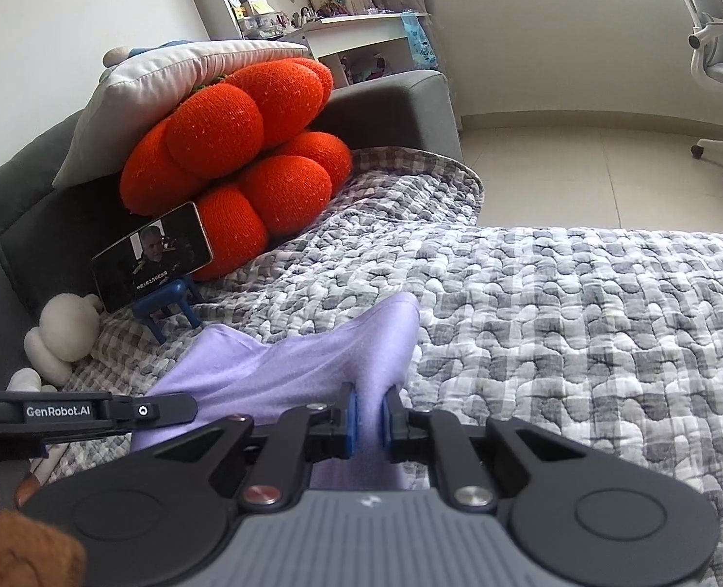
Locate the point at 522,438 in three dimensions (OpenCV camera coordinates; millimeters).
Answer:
(39, 35, 76)

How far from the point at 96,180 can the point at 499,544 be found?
78.8 cm

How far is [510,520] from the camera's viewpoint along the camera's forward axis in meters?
0.05

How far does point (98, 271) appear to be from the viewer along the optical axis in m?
0.36

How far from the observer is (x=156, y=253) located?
0.37m

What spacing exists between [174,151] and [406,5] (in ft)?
5.66

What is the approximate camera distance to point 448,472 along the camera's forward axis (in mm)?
62

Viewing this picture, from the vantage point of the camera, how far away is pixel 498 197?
1.21 metres

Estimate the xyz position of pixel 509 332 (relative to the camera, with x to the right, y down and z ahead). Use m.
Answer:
(0.097, 0.025, 0.223)

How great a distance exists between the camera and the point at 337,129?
574 mm

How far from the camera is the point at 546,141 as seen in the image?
1.46 m

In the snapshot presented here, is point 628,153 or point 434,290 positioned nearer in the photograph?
point 434,290

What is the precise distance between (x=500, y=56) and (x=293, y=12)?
1064mm

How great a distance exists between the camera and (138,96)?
1.071 ft

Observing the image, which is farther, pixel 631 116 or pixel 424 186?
pixel 631 116

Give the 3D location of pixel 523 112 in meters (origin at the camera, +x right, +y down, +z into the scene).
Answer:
(0.864, -0.984, 1.629)

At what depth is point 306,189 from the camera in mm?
434

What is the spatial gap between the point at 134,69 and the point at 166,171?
0.15 meters

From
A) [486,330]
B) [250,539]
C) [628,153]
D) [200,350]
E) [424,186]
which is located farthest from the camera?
[628,153]

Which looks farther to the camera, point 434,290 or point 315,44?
point 315,44

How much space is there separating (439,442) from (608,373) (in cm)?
15.9

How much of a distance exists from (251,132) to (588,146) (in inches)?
61.46

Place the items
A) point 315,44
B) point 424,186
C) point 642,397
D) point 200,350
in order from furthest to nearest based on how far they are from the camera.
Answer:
1. point 315,44
2. point 424,186
3. point 200,350
4. point 642,397
